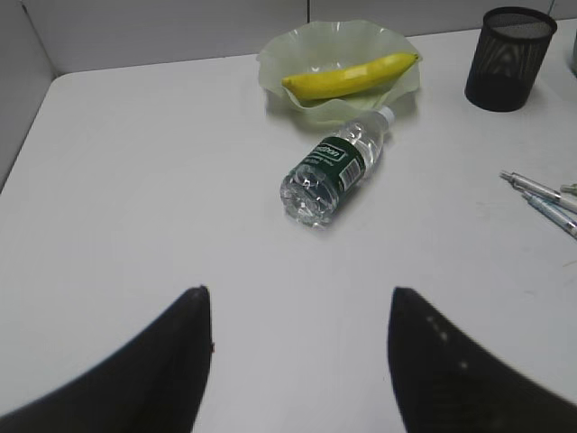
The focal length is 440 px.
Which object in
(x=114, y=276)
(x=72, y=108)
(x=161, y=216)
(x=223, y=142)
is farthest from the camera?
(x=72, y=108)

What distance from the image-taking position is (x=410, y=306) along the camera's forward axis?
103 mm

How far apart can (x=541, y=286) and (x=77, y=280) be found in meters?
0.434

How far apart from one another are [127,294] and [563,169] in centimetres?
48.5

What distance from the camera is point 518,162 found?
515 millimetres

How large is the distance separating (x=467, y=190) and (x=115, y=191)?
1.299 ft

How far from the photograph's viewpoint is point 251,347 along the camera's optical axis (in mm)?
375

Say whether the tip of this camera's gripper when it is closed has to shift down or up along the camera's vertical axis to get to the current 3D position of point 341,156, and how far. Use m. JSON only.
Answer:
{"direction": "up", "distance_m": 0.075}

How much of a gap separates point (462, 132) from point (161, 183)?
374 millimetres

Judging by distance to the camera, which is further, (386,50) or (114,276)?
(386,50)

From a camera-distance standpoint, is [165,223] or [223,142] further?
[223,142]

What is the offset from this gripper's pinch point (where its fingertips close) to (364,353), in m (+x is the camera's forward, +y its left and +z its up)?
(0.247, -0.060, -0.096)

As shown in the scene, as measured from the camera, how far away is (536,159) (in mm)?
518

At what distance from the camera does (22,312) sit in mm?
411

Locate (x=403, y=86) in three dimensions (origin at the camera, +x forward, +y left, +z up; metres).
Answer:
(0.568, -0.146, 0.144)

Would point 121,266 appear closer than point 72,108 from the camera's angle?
Yes

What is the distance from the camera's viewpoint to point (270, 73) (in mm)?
602

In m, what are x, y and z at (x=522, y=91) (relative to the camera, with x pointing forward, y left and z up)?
(0.565, -0.295, 0.136)

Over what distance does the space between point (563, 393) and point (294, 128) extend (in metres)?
0.394

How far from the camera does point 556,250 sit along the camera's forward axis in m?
0.430

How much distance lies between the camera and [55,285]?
0.429 meters

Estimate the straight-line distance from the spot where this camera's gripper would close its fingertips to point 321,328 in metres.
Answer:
0.276

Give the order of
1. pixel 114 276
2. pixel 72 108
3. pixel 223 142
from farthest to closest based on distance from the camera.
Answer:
pixel 72 108
pixel 223 142
pixel 114 276

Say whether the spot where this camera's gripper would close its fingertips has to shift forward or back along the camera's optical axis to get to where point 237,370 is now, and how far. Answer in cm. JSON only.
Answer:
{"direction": "forward", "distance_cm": 24.2}

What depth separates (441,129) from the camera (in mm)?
563

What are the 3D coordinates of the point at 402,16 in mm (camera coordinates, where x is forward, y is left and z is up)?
(694, -177, 283)

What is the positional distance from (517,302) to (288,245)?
0.700 ft
